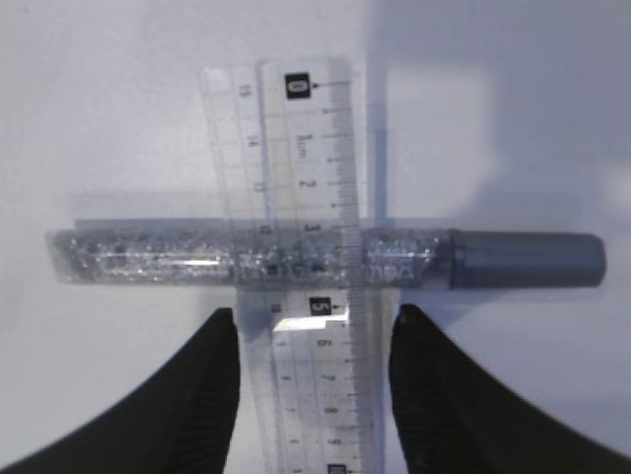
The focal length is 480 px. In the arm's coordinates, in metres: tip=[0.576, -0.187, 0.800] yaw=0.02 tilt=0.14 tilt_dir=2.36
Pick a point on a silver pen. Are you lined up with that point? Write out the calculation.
Silver pen: at (325, 257)
Going straight down, the gripper lands at: (313, 317)
Gap right in the picture: about 0.003 m
Gap up in the picture: about 0.017 m
Picture right, in the arm's axes = (cos(yaw), sin(yaw)) = (cos(0.02), sin(0.02)) = (1.000, 0.020)
Picture up, in the arm's axes = (-sin(yaw), cos(yaw)) = (-0.020, 1.000)
Move = gap right * picture right + gap up * picture up = 0.003 * (1.000, 0.020) + 0.017 * (-0.020, 1.000) = (0.003, 0.017) m
Target = tip + move = (0.576, -0.187) + (0.003, 0.017) = (0.579, -0.170) m
Length of the move = sqrt(0.003^2 + 0.017^2) = 0.017 m
Lined up (within 0.02 m)? 0.017 < 0.02, so yes
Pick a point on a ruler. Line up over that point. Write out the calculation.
Ruler: at (311, 187)
Going straight down, the gripper lands at: (313, 317)
Gap right in the picture: about -0.001 m
Gap up in the picture: about 0.033 m
Picture right, in the arm's axes = (cos(yaw), sin(yaw)) = (cos(0.02), sin(0.02)) = (1.000, 0.020)
Picture up, in the arm's axes = (-sin(yaw), cos(yaw)) = (-0.020, 1.000)
Move = gap right * picture right + gap up * picture up = -0.001 * (1.000, 0.020) + 0.033 * (-0.020, 1.000) = (-0.002, 0.033) m
Target = tip + move = (0.576, -0.187) + (-0.002, 0.033) = (0.574, -0.154) m
Length of the move = sqrt((-0.002)^2 + 0.033^2) = 0.033 m
Lined up before the move (within 0.02 m)? 0.033 >= 0.02, so no
